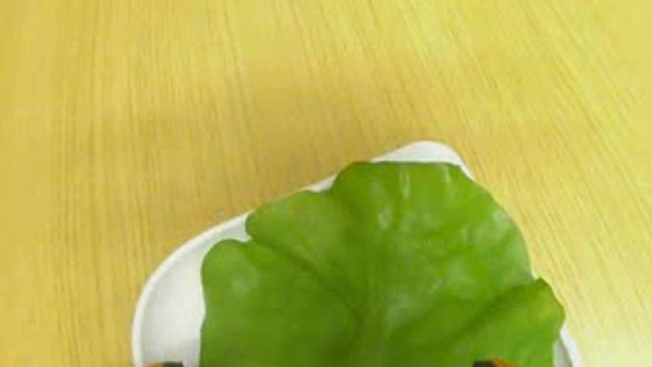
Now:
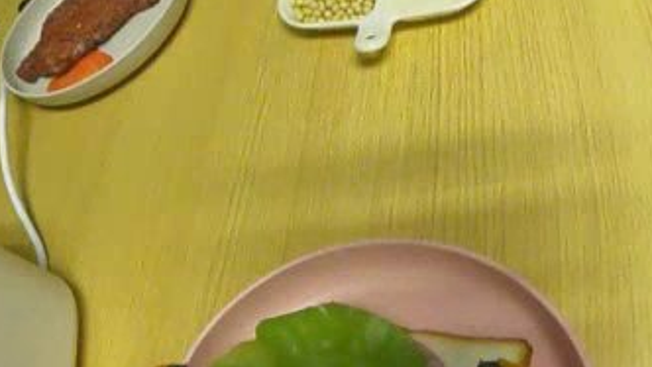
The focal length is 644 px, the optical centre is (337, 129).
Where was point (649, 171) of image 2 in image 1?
[25, 116]
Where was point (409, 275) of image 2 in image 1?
out of view
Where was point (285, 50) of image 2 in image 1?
out of view
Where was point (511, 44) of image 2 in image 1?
out of view
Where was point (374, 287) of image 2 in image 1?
out of view
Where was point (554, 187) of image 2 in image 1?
out of view
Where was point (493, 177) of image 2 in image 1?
out of view
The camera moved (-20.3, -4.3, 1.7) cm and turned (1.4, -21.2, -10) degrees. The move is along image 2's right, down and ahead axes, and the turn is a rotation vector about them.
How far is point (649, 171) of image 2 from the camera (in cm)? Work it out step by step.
Match in image 1: (25, 116)
Lens distortion: too large to triangulate
Depth by eye ≈ 31.7 cm
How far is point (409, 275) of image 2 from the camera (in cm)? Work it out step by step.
Match in image 1: out of view, so can't triangulate
Depth by eye ≈ 30.7 cm
